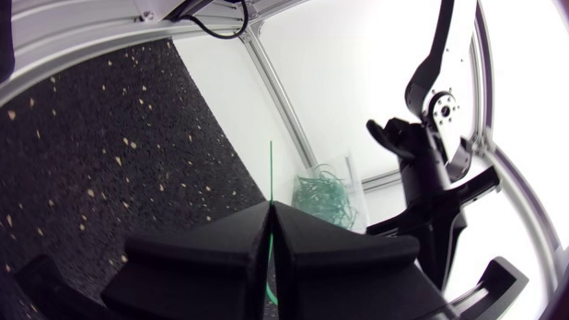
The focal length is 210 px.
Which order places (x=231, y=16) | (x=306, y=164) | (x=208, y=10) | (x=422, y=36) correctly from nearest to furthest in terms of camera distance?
(x=208, y=10)
(x=231, y=16)
(x=422, y=36)
(x=306, y=164)

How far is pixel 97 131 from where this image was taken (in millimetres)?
116

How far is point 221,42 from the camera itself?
15.71 inches

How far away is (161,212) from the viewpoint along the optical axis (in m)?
0.163

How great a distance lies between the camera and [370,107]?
0.637 metres

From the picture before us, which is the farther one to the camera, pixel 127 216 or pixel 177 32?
pixel 177 32

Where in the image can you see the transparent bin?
(324, 198)

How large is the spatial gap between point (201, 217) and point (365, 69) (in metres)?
0.602

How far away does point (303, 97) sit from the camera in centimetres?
64.7

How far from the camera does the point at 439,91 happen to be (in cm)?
17.4

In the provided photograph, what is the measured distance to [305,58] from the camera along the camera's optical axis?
575 millimetres

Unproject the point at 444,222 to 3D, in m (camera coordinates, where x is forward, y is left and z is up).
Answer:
(0.138, -0.140, -0.056)

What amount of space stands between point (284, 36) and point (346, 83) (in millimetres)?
238

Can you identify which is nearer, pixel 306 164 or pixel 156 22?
pixel 156 22

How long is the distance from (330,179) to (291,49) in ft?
1.293

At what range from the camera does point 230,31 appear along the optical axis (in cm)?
44.7

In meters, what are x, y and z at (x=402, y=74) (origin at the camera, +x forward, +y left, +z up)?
(0.555, -0.384, 0.270)

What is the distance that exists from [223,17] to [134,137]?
0.354 meters
